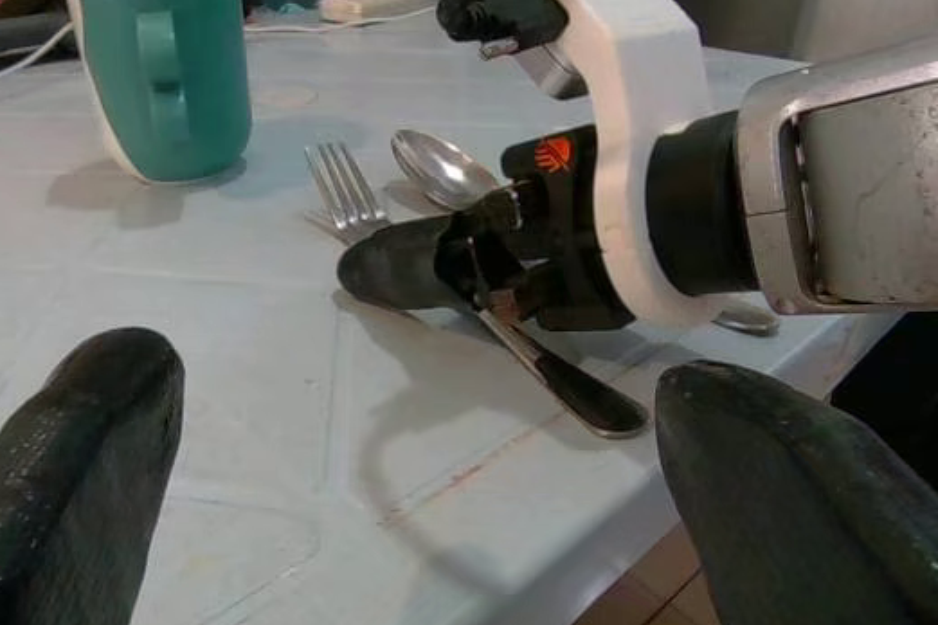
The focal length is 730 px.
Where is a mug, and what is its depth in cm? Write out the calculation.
Pixel: (159, 29)
Endpoints: (89, 74), (245, 60)
Apparent size = sqrt((245 - 89)^2 + (74 - 60)^2) = 157 px
Actual size: about 7.2 cm
Depth = focal length * actual size / apparent size = 730 * 7.2 / 157 = 33.5 cm
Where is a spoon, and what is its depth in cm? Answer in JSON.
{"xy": [440, 168], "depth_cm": 33.1}
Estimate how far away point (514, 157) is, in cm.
20.5
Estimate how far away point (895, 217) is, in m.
0.141
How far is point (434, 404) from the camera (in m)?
0.217
